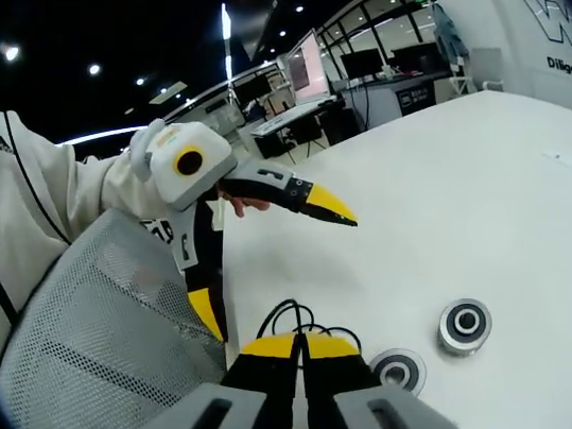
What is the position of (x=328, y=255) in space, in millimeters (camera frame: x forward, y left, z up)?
(249, -48, -46)

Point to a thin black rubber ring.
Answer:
(289, 310)

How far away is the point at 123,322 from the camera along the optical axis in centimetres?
15.9

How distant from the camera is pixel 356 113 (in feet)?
7.516

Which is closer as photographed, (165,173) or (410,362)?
(410,362)

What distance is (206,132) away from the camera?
0.166 metres

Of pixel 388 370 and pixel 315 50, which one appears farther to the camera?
pixel 315 50

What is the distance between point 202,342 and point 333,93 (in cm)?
69.9

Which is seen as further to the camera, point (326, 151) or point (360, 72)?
point (360, 72)

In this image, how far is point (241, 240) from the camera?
369mm

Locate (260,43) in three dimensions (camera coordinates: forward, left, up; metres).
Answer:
(0.626, 0.096, 0.613)

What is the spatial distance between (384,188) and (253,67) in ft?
18.687

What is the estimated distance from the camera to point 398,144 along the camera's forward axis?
0.416 metres

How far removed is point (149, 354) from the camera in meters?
0.155

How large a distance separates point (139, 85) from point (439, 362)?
16.050 ft

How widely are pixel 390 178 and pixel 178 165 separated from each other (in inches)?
11.68

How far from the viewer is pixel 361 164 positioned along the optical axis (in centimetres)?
41.1

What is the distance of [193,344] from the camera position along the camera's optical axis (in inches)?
7.92
